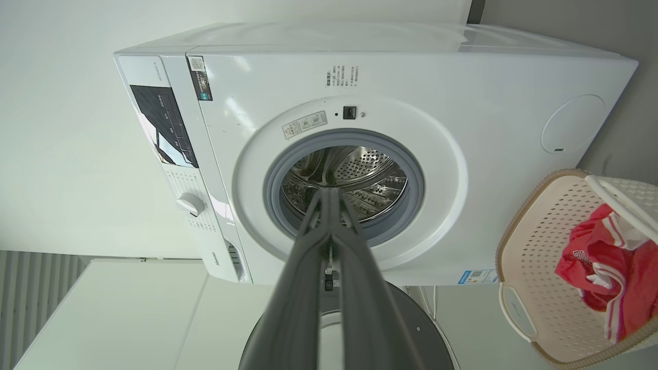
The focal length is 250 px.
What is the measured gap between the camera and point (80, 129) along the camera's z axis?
1155 mm

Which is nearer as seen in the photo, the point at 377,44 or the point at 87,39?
the point at 377,44

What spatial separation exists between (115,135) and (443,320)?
1.744 m

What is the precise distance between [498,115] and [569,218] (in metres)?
0.262

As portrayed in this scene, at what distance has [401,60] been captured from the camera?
368 mm

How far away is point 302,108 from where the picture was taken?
42.9 centimetres

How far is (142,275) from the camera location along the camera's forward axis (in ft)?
5.409

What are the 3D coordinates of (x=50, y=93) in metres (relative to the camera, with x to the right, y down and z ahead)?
(-1.200, -0.391, 1.053)

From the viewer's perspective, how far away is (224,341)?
127.6cm

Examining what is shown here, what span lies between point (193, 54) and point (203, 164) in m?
0.199

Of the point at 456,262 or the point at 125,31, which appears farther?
the point at 125,31

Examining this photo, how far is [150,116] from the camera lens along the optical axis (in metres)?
0.441

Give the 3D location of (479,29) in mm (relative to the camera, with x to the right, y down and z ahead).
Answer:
(391, -391, 632)

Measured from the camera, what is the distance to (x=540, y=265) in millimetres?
533

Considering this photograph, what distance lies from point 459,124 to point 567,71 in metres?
0.174

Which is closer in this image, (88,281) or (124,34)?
(124,34)

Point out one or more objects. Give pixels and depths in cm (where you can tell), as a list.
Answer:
- washing machine door (423, 349)
- cream basket (534, 246): 52.4 cm
- steel drum (365, 165)
- red garment (597, 267): 34.9 cm

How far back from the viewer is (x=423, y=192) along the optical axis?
0.543 metres
